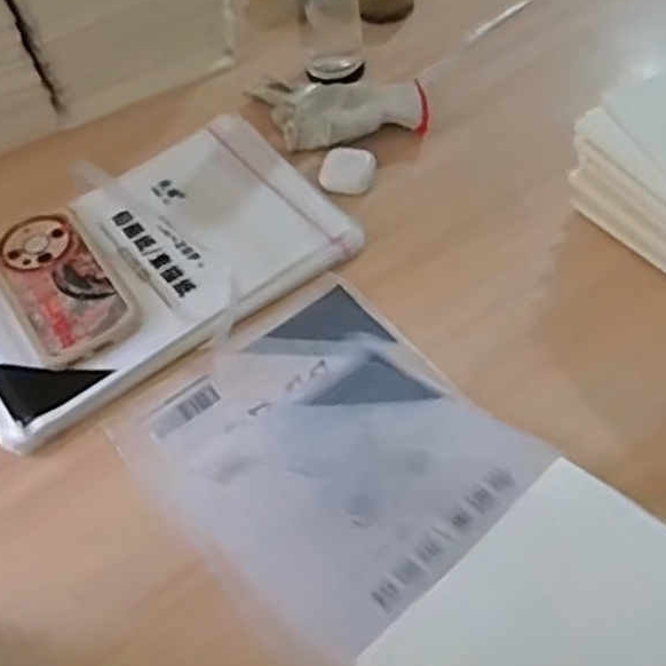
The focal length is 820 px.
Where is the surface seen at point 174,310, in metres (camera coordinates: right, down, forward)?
(-0.128, -0.019, 0.683)

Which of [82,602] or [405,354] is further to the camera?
[405,354]

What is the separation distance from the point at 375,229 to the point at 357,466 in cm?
24.4

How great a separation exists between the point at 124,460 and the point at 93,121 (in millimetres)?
404

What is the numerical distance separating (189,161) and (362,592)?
1.485ft

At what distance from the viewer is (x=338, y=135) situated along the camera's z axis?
0.760 metres

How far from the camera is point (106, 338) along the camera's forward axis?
0.671 m

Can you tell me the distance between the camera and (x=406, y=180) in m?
0.754

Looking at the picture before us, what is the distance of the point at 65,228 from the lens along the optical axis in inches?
28.81

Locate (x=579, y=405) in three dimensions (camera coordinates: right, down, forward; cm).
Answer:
(18.5, 5.5, 60.6)

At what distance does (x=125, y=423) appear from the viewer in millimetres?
643

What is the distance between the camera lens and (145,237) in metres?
0.732

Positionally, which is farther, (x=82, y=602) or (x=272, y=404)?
(x=272, y=404)

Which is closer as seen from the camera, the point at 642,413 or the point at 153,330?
the point at 642,413

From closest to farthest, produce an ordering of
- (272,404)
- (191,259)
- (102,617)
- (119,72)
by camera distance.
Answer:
1. (102,617)
2. (272,404)
3. (191,259)
4. (119,72)

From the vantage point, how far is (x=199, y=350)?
66.7 cm

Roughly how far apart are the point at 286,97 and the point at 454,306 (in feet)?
0.996

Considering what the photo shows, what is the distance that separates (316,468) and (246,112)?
0.411 metres

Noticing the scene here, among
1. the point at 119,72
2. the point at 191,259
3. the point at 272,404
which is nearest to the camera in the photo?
the point at 272,404

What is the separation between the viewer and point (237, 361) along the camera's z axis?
66.1cm

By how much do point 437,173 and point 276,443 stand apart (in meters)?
0.313

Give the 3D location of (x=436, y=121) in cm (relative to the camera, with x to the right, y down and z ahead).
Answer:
(10.0, -20.3, 77.0)

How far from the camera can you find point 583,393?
0.612 meters
